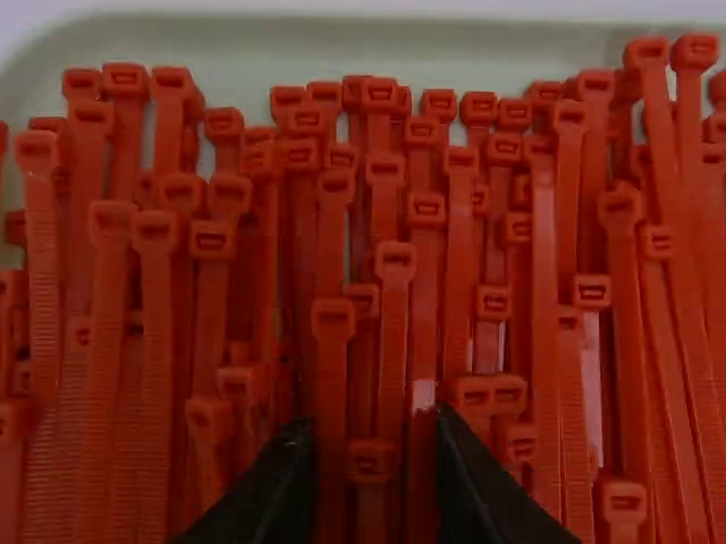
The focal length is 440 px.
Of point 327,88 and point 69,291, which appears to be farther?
point 327,88

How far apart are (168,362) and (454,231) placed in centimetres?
6.8

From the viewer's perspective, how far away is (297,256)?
3.95 inches

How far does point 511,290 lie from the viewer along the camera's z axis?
0.10 m

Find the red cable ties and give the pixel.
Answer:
(397, 273)

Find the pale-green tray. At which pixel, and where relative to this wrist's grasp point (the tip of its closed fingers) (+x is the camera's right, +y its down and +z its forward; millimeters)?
(228, 51), offset (-39, -95, 23)

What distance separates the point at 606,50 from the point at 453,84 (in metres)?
0.04

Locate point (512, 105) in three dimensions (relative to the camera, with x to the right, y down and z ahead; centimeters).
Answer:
(3.7, -4.5, 11.6)

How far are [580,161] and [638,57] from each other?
3.1 cm

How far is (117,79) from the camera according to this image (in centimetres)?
10.8

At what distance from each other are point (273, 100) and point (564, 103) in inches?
2.88

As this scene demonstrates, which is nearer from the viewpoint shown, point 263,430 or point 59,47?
point 263,430

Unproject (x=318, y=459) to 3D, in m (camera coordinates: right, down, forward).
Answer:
(-0.011, 0.038, 0.091)

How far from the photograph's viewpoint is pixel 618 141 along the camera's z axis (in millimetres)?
116

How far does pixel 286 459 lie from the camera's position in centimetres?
7.1

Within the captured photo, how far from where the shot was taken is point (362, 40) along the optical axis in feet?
0.39

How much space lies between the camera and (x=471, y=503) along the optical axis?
0.06 meters

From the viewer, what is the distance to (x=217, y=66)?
11.8 cm
